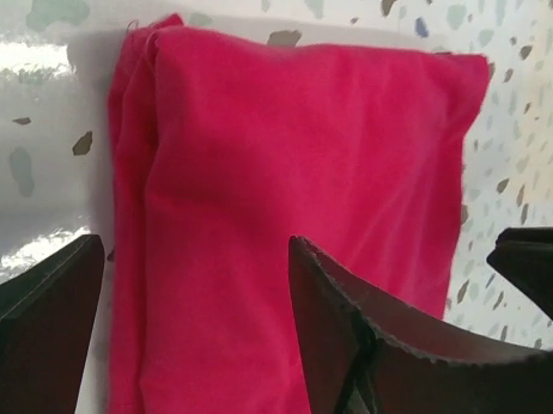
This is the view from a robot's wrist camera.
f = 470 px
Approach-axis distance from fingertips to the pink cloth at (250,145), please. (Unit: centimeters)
3.6 cm.
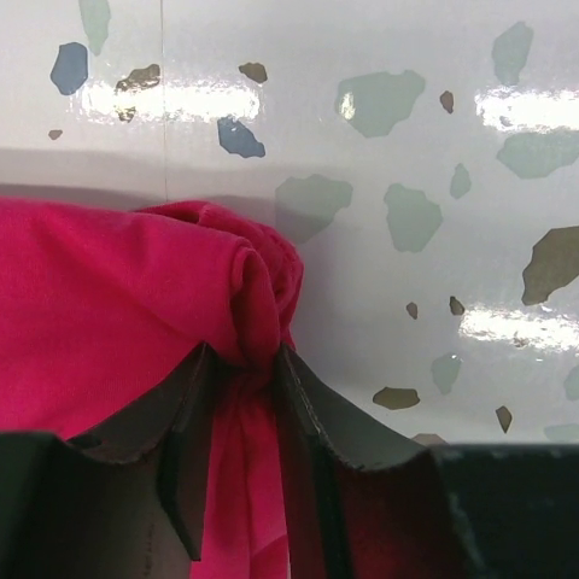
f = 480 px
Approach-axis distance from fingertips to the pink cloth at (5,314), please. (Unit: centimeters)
0.9 cm.
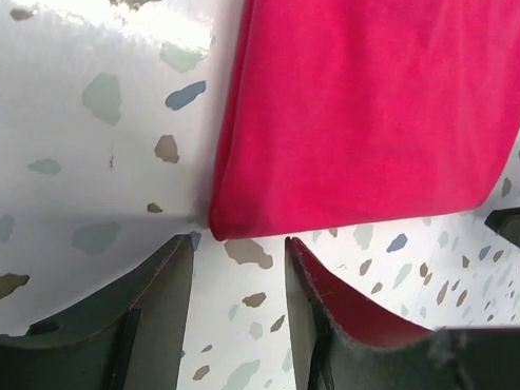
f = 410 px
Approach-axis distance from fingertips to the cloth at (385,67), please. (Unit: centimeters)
7.0 cm.
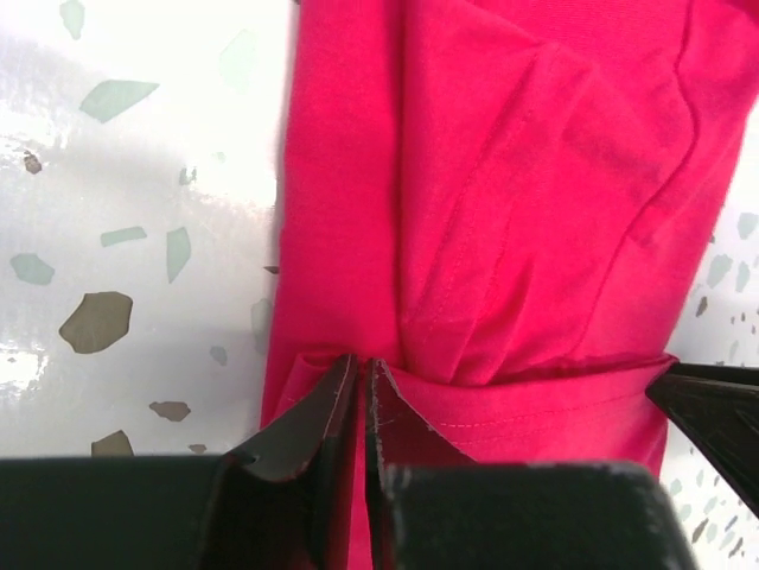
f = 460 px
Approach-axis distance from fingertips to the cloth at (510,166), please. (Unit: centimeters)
5.2 cm.
